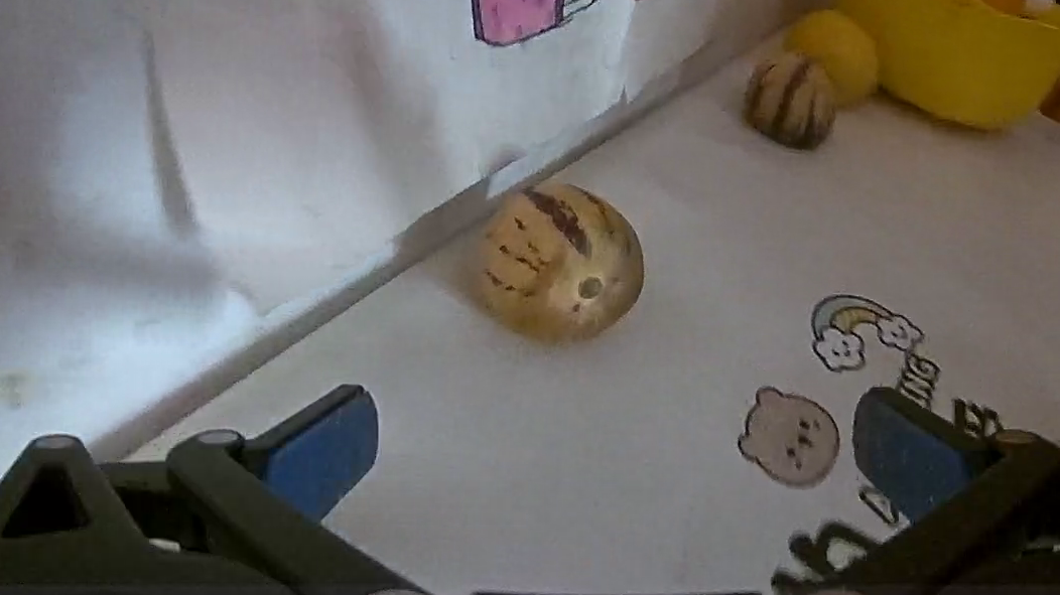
- A shout from the camera bounces off each object. Which of the pale striped fruit at (x=558, y=265) or the smaller striped fruit at (x=791, y=100) sends its echo back quicker? Answer in JSON.
- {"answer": "the pale striped fruit"}
- Is more or less of the yellow bowl at (x=962, y=47) found on the photo's right half than on its left half? Answer in JSON.
- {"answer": "more"}
- Keeping the smaller striped fruit at (x=791, y=100) visible while masking the pale striped fruit at (x=558, y=265), from which side of the image should a card slide in: right or left? Answer in JSON.
- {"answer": "left"}
- Is the smaller striped fruit at (x=791, y=100) closer to the image's right edge than to its left edge? Answer in JSON.
- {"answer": "yes"}
- Reading the image line by line, starting at the top like a page of text, which of the pale striped fruit at (x=558, y=265) or the smaller striped fruit at (x=791, y=100) comes later? Answer in JSON.
- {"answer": "the pale striped fruit"}
- If someone blew on the yellow bowl at (x=962, y=47) from the side facing away from the middle of the photo, which way would it drift in the image, left or right? Answer in JSON.
- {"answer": "left"}
